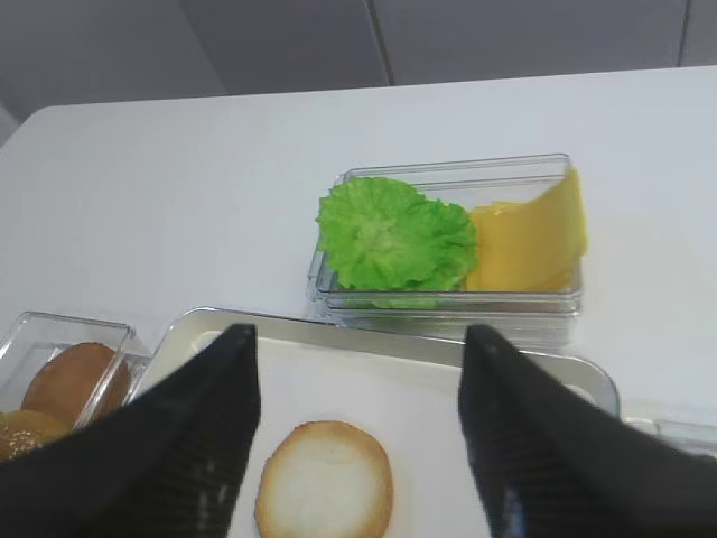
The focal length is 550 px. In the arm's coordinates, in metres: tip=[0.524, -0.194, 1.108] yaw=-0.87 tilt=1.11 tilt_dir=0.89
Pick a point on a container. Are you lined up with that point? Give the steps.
Container: pixel (533, 318)
Going straight down, the gripper lands: below the image
Error right in the image ~ 0.040 m
Error up in the image ~ 0.156 m
Image right, in the arm's axes = (cos(yaw), sin(yaw)) = (cos(-0.87), sin(-0.87)) = (0.645, -0.764)
Image up, in the arm's axes = (-sin(yaw), cos(yaw)) = (0.764, 0.645)
Move = error right * image right + error up * image up = 0.040 * (0.645, -0.764) + 0.156 * (0.764, 0.645) = (0.145, 0.070) m
Goal = tip + move = (0.524, -0.194) + (0.145, 0.070) = (0.669, -0.124) m
Distance to move = sqrt(0.145**2 + 0.070**2) = 0.161 m
Lined up (within 0.02 m)? 0.161 >= 0.02, so no
